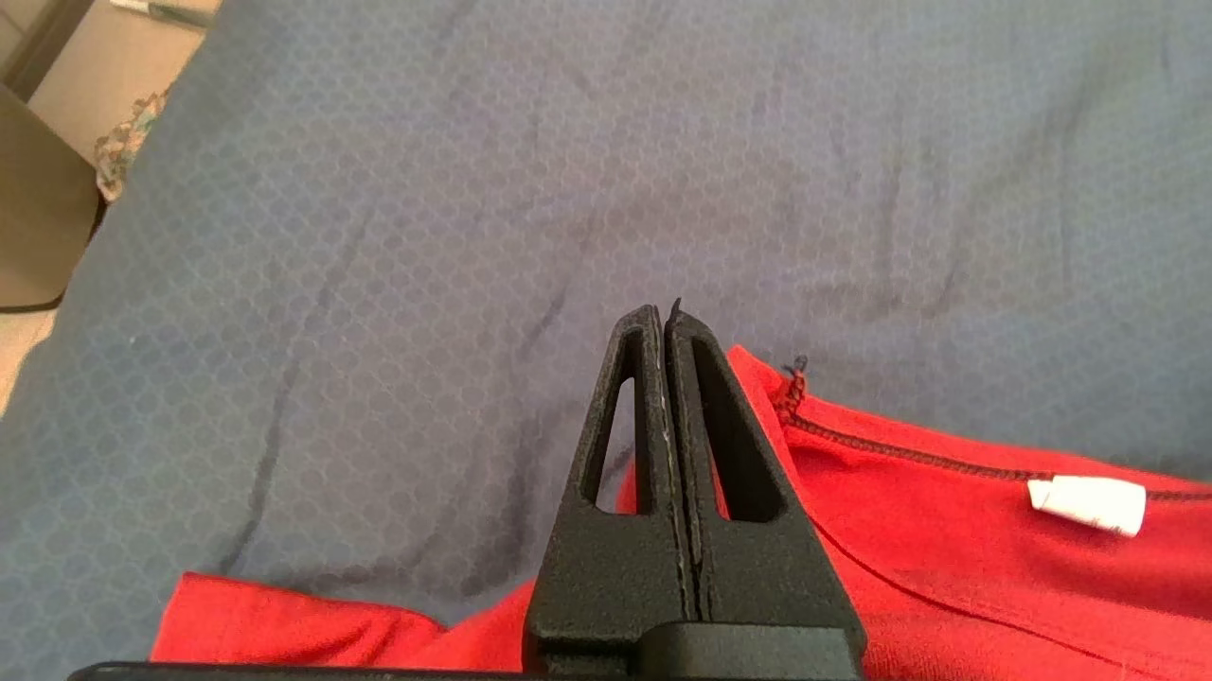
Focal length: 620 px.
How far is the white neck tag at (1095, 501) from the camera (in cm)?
17.1
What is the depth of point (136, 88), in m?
0.784
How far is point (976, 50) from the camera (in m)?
0.259
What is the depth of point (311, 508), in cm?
17.3
